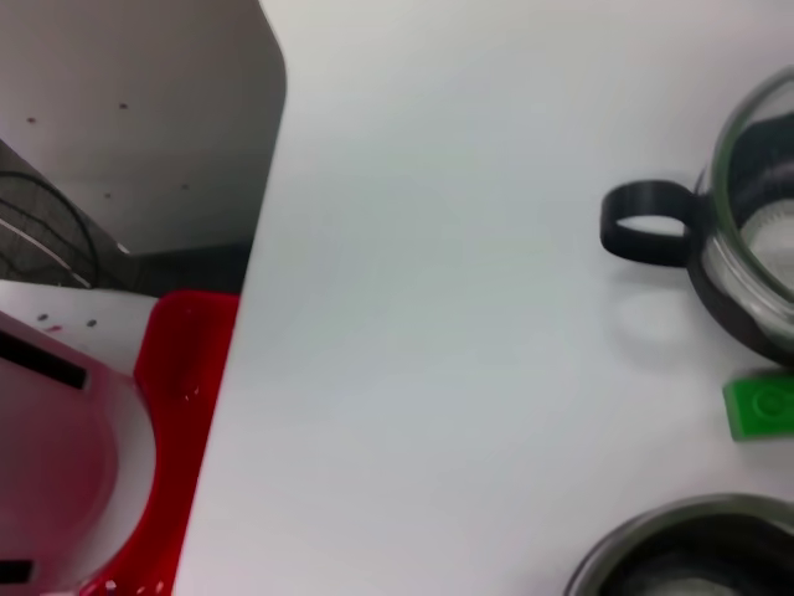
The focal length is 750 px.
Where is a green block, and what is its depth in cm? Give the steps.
Location: (759, 402)
Endpoints: (757, 378), (763, 437)
Apparent size = √((763 − 757)² + (437 − 378)²) = 59 px
True size ≈ 1.6 cm
Distance = focal length × true size ÷ apparent size = 750 × 1.6 ÷ 59 = 20.3 cm
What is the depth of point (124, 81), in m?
0.721
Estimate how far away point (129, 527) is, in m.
0.665
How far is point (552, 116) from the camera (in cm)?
24.9
